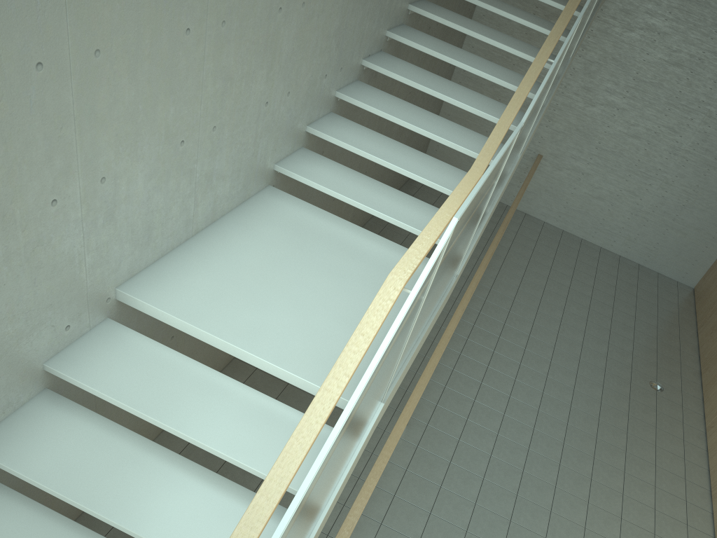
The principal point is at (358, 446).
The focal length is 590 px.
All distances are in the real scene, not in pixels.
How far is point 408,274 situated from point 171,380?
4.40 ft

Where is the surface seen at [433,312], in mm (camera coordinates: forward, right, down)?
(3689, 467, -837)

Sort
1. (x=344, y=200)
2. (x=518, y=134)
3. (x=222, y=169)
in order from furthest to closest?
(x=344, y=200) → (x=222, y=169) → (x=518, y=134)

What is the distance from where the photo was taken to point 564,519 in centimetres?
517

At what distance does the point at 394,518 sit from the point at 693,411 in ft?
14.2

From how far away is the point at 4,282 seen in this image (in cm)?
242

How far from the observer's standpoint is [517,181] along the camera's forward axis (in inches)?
363

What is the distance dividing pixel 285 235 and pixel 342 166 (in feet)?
3.48

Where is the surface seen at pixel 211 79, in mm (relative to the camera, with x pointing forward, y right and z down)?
(3112, -771, -1922)

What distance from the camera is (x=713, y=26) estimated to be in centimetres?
732

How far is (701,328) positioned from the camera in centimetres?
821

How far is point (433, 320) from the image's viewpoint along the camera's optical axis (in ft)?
12.1

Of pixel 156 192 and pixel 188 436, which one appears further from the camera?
pixel 156 192

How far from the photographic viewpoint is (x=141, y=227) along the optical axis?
10.3ft

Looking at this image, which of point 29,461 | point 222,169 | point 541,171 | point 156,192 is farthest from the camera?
point 541,171

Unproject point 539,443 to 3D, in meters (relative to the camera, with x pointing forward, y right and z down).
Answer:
(5.77, 1.76, -0.04)

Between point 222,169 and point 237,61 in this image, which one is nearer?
point 237,61

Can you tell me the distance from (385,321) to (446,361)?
2.73 meters

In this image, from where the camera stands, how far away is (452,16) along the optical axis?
221 inches

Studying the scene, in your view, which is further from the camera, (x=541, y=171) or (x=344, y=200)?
(x=541, y=171)

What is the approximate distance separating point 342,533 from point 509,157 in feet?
8.29

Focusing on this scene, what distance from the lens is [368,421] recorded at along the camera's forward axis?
281cm

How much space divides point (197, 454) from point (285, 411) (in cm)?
171
